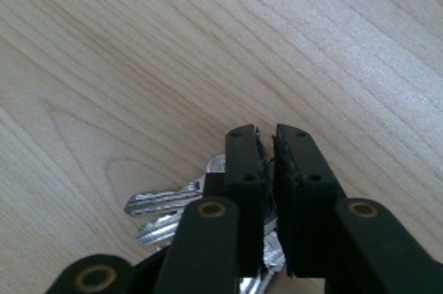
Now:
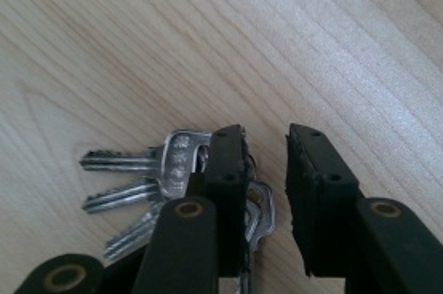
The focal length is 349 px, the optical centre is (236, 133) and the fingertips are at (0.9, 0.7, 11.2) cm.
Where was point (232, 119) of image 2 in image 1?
[269, 118]
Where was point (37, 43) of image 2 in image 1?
[58, 60]
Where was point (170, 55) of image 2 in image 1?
[197, 58]
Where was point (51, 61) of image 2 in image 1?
[75, 77]
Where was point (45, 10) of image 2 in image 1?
[63, 24]
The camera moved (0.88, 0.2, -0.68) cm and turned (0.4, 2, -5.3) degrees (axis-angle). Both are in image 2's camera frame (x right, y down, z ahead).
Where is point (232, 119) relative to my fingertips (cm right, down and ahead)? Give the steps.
Same point in image 1: (269, 118)
Lens distortion: small
With the camera's turn undone = (269, 118) rotated by (-0.4, -2, 5.3) degrees = (258, 123)
Shift in x = 258 - 232 = 26 px
Pixels from centre = 258 - 236 = 22 px
Depth = (focal length × move right - pixels from centre × move ahead) / shift = (349 × 0.88 - 22 × (-0.68)) / 26 = (307.12 - (-14.96)) / 26 = 322.08 / 26 = 12.4 cm
Right of the camera = (x - centre x) × depth / focal length = (232 - 236) × 12.4 / 349 = -0.1 cm
Down from the camera = (y - centre y) × depth / focal length = (119 - 133) × 12.4 / 349 = -0.5 cm
Offset = (right, down, depth) - fingertips = (-0.1, -0.5, 12.4) - (0.9, 0.7, 11.2) = (-1.0, -1.2, 1.2) cm
If I closed now, would that point be between the fingertips? maybe
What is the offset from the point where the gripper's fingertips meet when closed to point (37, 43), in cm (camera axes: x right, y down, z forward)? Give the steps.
Same point in image 1: (58, 60)
Lens distortion: small
With the camera's turn undone = (58, 60) rotated by (-0.4, -2, 5.3) degrees = (50, 44)
Shift in x = 50 - 37 = 13 px
Pixels from centre = 50 - 236 = -186 px
Depth = (focal length × move right - pixels from centre × move ahead) / shift = (349 × 0.88 - (-186) × (-0.68)) / 13 = (307.12 - 126.48) / 13 = 180.64 / 13 = 13.9 cm
Right of the camera = (x - centre x) × depth / focal length = (37 - 236) × 13.9 / 349 = -7.9 cm
Down from the camera = (y - centre y) × depth / focal length = (43 - 133) × 13.9 / 349 = -3.6 cm
Offset = (right, down, depth) - fingertips = (-7.9, -3.6, 13.9) - (0.9, 0.7, 11.2) = (-8.8, -4.3, 2.7) cm
If I closed now, would that point be between the fingertips? no
